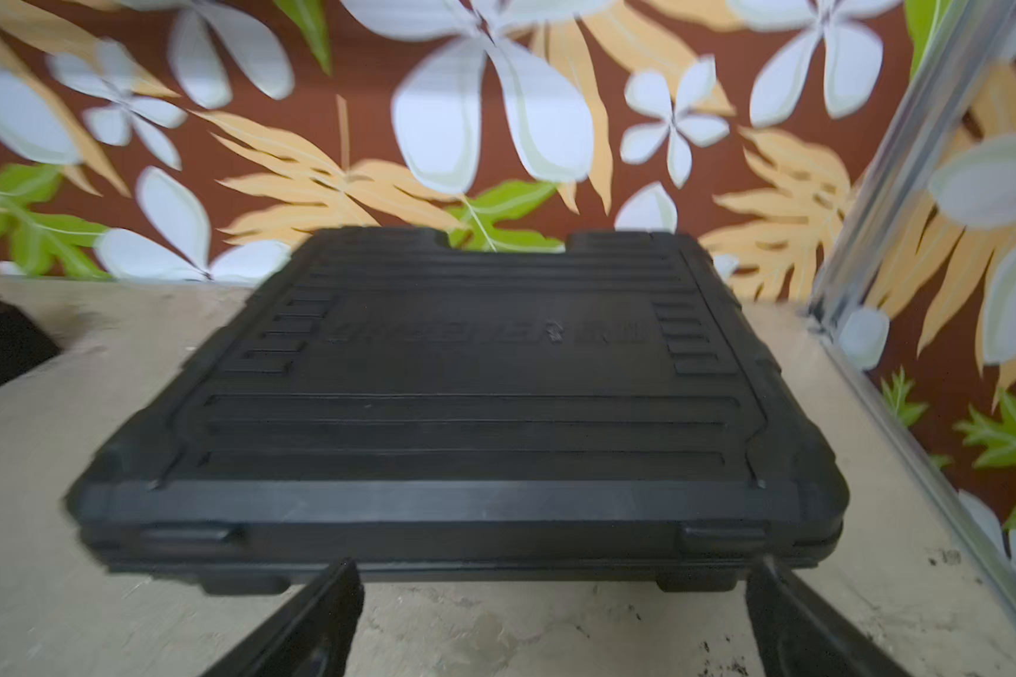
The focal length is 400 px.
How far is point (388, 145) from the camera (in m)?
0.383
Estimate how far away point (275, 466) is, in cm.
18.4
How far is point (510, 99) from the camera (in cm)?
35.9
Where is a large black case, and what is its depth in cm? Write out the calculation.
Pixel: (466, 404)
Edges: (138, 411), (800, 407)
Apparent size = √((800 - 138)² + (411 - 407)²) = 662 px
True size ≈ 34.7 cm
Depth = focal length · true size / apparent size = 400 · 34.7 / 662 = 21.0 cm
